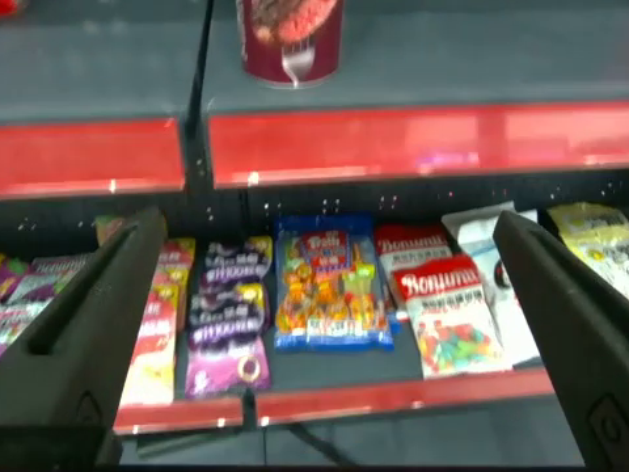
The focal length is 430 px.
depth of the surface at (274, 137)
Close to 25.1 centimetres.
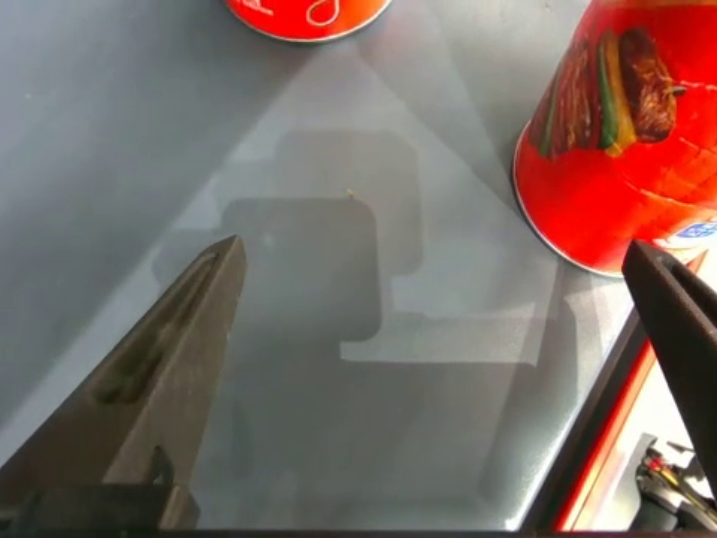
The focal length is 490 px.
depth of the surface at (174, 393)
Close to 8.8 centimetres.
